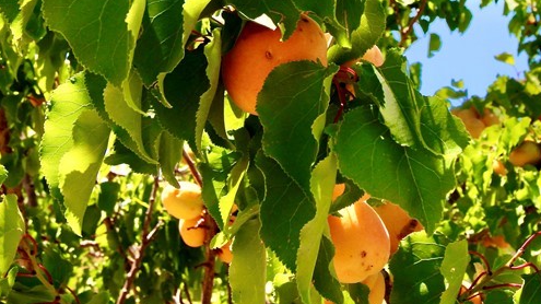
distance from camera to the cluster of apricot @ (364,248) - 20.1 inches
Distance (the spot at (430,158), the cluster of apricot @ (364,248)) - 4.8 inches
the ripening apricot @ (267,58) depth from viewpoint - 16.7 inches
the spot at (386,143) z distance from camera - 16.0 inches
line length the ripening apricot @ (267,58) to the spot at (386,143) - 2.5 inches
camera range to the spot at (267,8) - 16.3 inches
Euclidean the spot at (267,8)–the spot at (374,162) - 3.1 inches
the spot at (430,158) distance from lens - 16.0 inches
